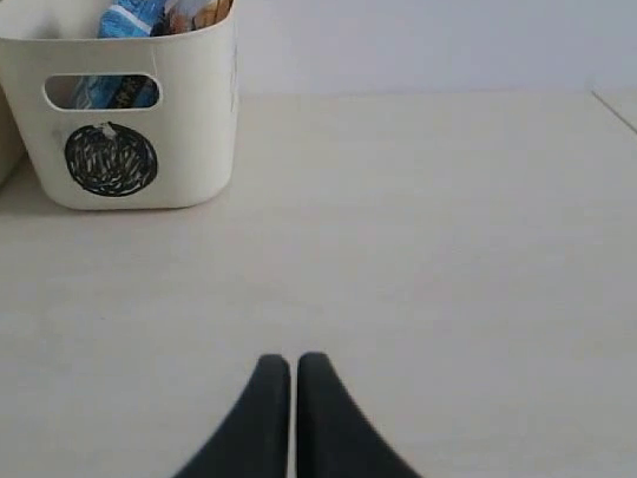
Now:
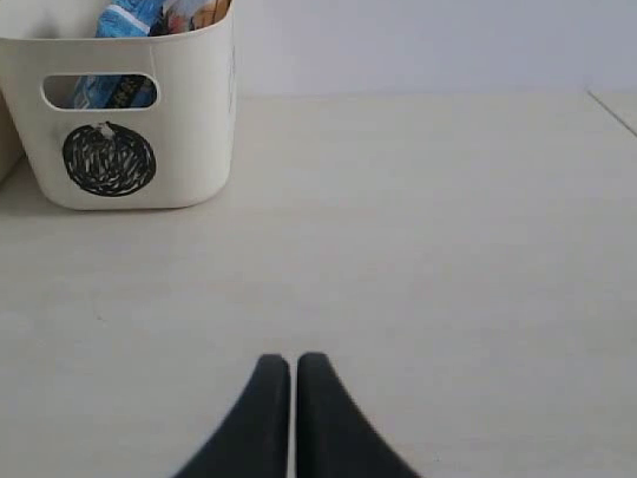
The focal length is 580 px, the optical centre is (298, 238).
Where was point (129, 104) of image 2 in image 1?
[131, 104]
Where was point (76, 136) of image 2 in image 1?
[78, 136]
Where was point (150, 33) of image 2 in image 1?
[152, 33]
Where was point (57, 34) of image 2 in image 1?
[59, 35]
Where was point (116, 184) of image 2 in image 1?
[118, 184]
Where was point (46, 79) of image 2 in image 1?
[48, 80]
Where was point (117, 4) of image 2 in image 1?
[119, 4]
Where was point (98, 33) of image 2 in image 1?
[100, 33]
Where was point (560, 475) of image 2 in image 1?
[562, 475]
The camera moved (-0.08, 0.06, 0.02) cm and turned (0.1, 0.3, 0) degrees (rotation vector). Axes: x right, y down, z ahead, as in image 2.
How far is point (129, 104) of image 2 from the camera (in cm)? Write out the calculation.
Same point in image 1: (131, 104)
Lens distortion: small
Corrected for the turn = (131, 104) rotated by (-0.1, -0.3, 0) degrees = (128, 105)
Parallax in x = 128 - 129 = -1 px, too small to triangulate
Depth ~ 44.4 cm
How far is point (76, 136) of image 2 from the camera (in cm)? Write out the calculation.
Same point in image 1: (78, 136)
Lens distortion: small
Corrected for the turn = (78, 136) rotated by (-0.1, -0.3, 0) degrees = (75, 137)
Parallax in x = 75 - 76 = -1 px, too small to triangulate
Depth ~ 42.2 cm
